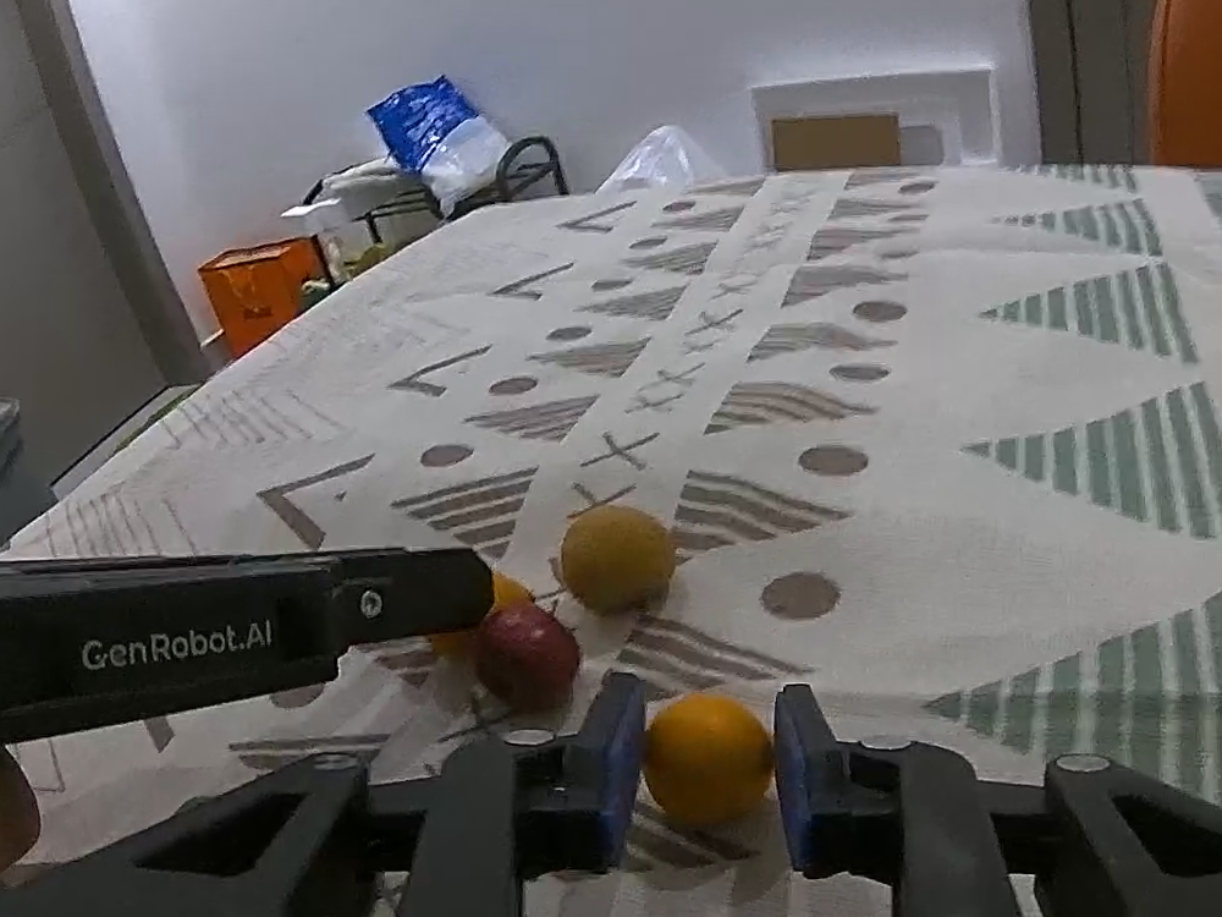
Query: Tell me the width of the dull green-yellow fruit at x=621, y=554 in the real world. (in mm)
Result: 28 mm
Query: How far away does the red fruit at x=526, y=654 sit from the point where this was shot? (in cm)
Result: 19.4 cm
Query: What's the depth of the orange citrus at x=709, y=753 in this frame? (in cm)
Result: 12.8 cm
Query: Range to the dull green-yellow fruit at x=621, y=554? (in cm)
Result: 21.7 cm
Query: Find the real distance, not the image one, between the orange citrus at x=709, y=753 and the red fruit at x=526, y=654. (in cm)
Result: 7.8 cm
